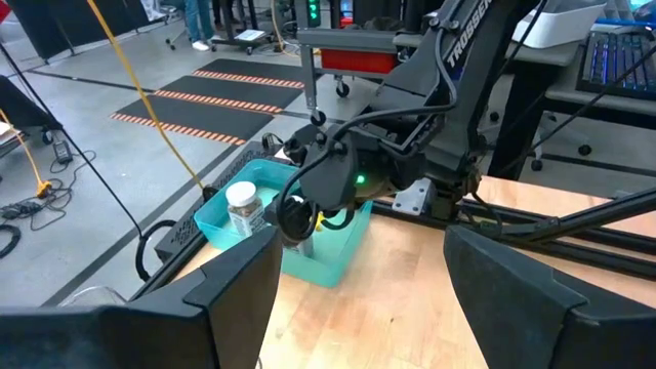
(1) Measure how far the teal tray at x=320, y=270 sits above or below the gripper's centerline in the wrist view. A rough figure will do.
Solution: Just 219 millimetres down.
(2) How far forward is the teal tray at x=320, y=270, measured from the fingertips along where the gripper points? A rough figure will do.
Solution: Still 312 millimetres.
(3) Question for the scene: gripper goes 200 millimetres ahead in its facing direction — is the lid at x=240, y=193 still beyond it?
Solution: yep
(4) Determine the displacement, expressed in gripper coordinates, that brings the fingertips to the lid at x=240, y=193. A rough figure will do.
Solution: You'd move 149 millimetres to the left, 125 millimetres down and 376 millimetres forward.
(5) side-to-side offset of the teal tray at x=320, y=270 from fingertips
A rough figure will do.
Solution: It's 26 millimetres to the left.
